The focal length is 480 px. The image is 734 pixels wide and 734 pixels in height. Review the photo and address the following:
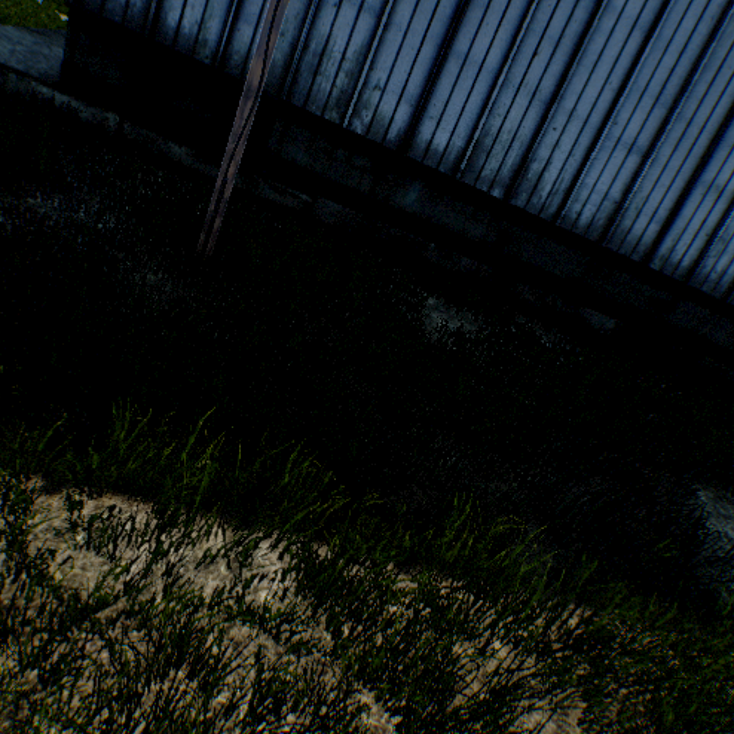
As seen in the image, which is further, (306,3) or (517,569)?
(306,3)

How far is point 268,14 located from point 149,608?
5841mm

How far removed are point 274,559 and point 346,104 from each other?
31.6ft

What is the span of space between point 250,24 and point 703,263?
12.8 meters

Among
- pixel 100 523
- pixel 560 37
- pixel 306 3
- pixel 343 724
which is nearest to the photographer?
pixel 343 724

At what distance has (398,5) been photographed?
31.3 ft

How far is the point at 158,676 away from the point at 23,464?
1681 mm

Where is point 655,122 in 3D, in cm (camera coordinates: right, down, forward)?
(688, -593, 1156)

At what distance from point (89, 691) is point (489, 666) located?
284cm

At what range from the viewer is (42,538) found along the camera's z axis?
3.09m

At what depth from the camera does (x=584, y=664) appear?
14.4 feet

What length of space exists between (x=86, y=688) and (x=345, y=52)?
1110 cm

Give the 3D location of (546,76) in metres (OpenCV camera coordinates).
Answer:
(4.01, -6.63, 10.67)

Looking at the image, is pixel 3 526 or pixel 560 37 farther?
pixel 560 37

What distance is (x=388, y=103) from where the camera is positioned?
33.6 feet

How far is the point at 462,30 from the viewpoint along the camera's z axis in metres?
9.97

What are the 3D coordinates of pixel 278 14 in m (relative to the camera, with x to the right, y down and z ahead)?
(-1.01, -3.98, 5.02)

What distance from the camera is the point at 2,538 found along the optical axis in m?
2.91

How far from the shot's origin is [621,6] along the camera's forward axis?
34.2ft

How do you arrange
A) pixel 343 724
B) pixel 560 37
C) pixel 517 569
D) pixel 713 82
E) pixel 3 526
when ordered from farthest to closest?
pixel 713 82 → pixel 560 37 → pixel 517 569 → pixel 3 526 → pixel 343 724

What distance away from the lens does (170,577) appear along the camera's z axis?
311 cm

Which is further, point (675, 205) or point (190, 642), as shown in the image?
point (675, 205)

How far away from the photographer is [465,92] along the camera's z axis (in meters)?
10.5
